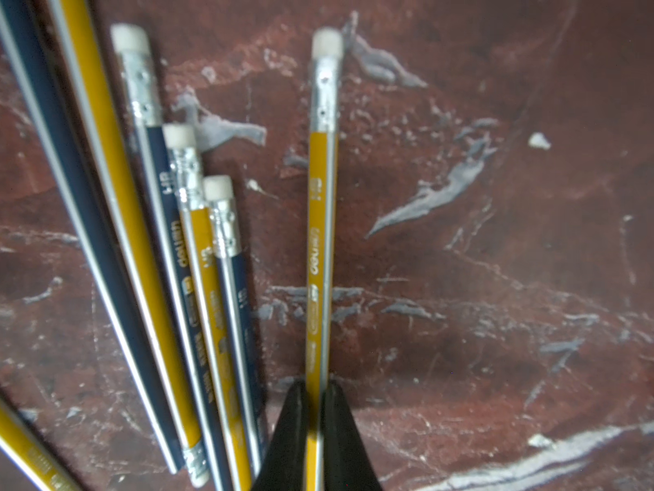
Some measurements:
Which is further into the scene, the spot at pixel [508, 39] or the spot at pixel [440, 435]? Answer: spot at pixel [440, 435]
Depth estimate for the spot at pixel [192, 17], please. [centimetres] Digits only. Answer: 6.2
Next: the spot at pixel [466, 23] or the spot at pixel [160, 399], which is closer to the camera? Answer: spot at pixel [466, 23]
Range to the spot at pixel [365, 314]? [centimetres] Digits only. Answer: 8.8
Does the spot at pixel [277, 105] sit beyond the 10cm mark from the camera? Yes or no? Answer: no
If you measured straight from the spot at pixel [365, 314] to the spot at pixel [508, 39] with a ruler, what would you get? [centimetres] Digits only. Answer: 7.5
